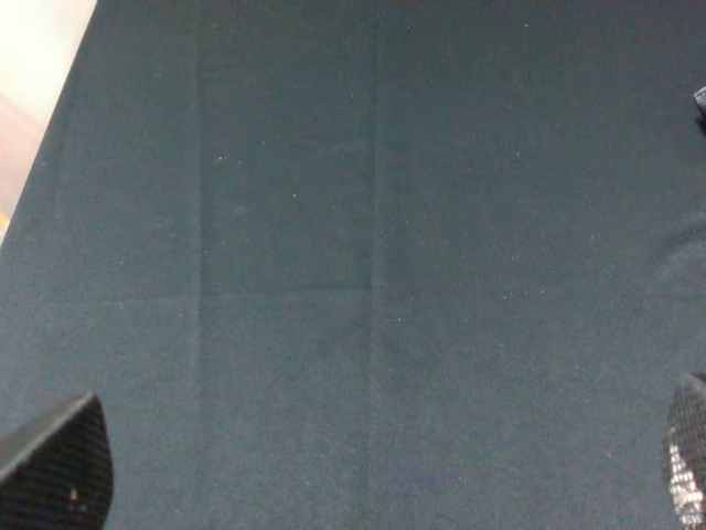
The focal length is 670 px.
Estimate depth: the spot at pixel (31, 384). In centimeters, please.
37.9cm or so.
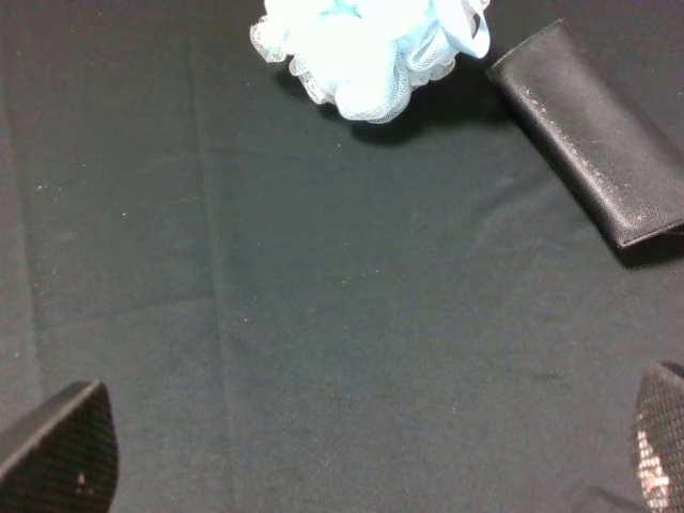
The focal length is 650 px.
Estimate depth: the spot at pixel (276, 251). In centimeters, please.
41.0cm or so.
